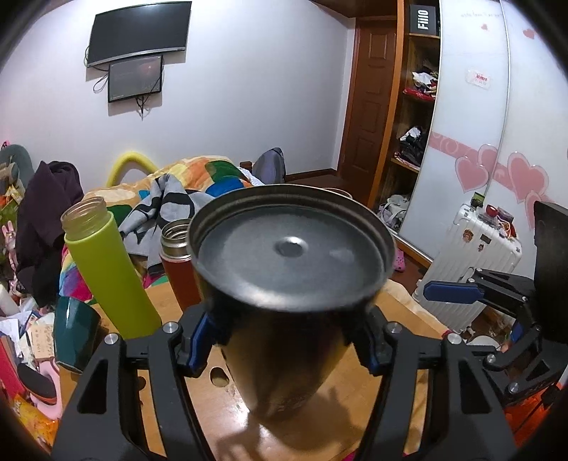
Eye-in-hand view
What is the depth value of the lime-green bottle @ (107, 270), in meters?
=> 0.154 meters.
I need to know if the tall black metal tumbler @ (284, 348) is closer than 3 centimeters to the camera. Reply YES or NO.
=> NO.
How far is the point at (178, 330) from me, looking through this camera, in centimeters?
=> 7.1 centimeters.
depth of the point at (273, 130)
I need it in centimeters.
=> 187.4 centimeters.
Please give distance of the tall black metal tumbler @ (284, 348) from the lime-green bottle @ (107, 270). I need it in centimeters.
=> 19.2 centimeters.
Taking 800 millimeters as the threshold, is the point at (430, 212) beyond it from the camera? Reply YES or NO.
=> YES.
